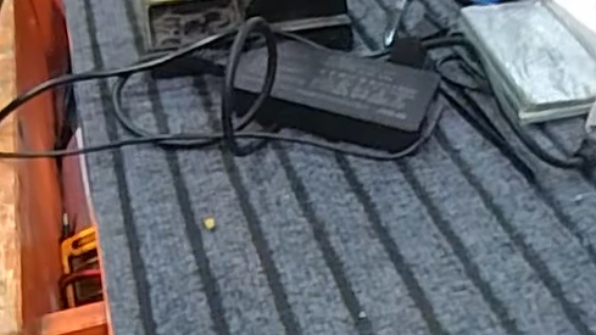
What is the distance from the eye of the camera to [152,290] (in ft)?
1.404

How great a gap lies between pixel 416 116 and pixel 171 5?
0.249 m

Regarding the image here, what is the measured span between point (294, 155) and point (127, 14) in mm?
265

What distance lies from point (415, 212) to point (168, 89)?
22.3 centimetres

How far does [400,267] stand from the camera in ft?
1.427

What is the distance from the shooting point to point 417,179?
1.613 feet

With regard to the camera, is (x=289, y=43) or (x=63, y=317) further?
(x=289, y=43)

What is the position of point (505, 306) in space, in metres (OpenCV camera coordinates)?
(0.110, 0.074, 0.410)

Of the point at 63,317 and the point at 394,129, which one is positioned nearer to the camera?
the point at 63,317

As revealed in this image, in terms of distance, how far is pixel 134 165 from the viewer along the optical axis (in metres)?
0.512

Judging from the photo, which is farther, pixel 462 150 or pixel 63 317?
pixel 462 150

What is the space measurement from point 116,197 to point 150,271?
0.072 metres

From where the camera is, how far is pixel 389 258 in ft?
1.441

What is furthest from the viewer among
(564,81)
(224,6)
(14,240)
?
(224,6)

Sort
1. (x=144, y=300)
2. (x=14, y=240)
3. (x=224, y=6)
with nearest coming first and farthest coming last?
(x=144, y=300) < (x=14, y=240) < (x=224, y=6)

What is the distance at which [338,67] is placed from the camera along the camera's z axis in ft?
1.795

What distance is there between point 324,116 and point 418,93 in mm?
67

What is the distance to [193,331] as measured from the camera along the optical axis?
15.89 inches

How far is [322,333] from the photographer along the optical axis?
399mm

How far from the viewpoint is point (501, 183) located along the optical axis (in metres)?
0.484

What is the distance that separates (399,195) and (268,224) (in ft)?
0.277

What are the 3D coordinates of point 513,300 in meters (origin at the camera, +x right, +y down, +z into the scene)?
(0.115, 0.071, 0.411)

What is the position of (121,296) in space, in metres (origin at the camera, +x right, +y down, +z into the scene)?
(-0.098, 0.072, 0.426)
